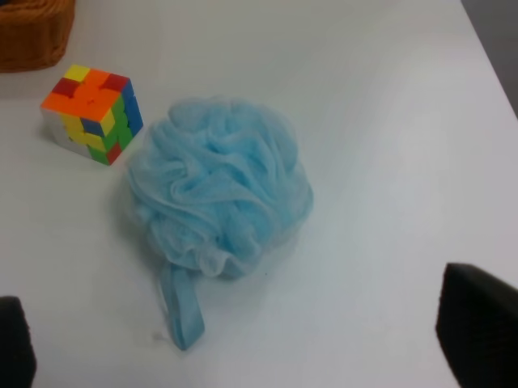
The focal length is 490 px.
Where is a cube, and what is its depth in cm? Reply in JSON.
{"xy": [91, 112], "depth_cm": 34.7}
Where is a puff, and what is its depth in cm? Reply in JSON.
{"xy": [219, 186], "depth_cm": 29.1}
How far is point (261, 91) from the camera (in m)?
0.439
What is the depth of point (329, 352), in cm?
29.5
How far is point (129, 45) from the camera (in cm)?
48.0
